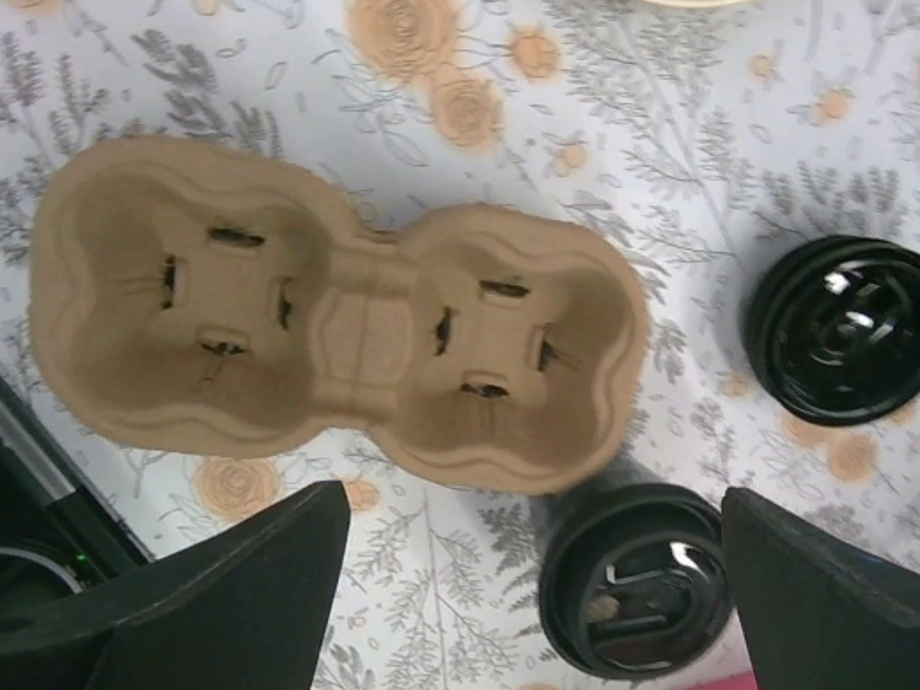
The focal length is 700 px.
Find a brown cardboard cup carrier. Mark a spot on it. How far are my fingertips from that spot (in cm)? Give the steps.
Where the fingertips would meet: at (531, 504), depth ≈ 14.9 cm
Brown cardboard cup carrier: at (341, 314), depth ≈ 24.5 cm
Ahead = object depth - fingertip depth = 24.5 - 14.9 = 9.6 cm
Right of the fingertips ≈ -6.8 cm
Down from the fingertips ≈ -5.5 cm
Straight-line distance = √(ahead² + right² + down²) = √(9.6² + (-6.8)² + (-5.5)²) = 13.0 cm
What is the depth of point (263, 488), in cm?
33.9
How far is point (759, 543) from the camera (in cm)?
12.5
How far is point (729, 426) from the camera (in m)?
0.378
